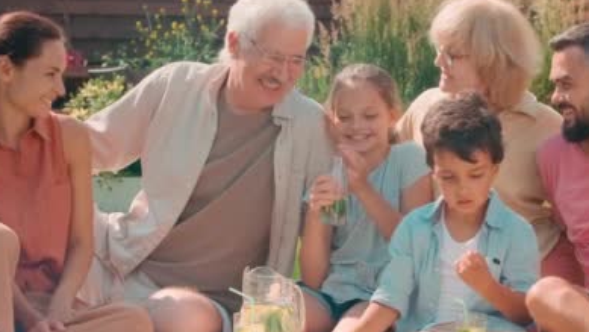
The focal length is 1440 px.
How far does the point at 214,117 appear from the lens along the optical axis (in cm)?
491

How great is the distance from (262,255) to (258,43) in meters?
0.75

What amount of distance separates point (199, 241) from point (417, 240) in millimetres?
927

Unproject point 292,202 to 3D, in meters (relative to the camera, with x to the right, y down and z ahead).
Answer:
(-0.01, 0.12, 4.86)

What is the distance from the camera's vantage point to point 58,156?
4581 mm

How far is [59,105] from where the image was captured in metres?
11.5

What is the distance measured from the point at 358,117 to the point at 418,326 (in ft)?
2.46

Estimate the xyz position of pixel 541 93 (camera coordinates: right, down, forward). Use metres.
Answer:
(1.83, -0.54, 10.60)

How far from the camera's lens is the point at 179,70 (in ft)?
16.5

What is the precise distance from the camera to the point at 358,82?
462 centimetres

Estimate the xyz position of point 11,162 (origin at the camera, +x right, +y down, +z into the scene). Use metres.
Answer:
(-0.89, -0.01, 4.55)

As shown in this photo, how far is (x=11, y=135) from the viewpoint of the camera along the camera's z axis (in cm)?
454

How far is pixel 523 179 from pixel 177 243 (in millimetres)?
1194

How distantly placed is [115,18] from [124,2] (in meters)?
0.21

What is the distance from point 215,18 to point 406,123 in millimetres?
10269

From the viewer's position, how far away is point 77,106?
10717mm

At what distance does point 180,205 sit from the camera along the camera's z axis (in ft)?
15.9

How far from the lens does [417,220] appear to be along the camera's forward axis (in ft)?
14.3
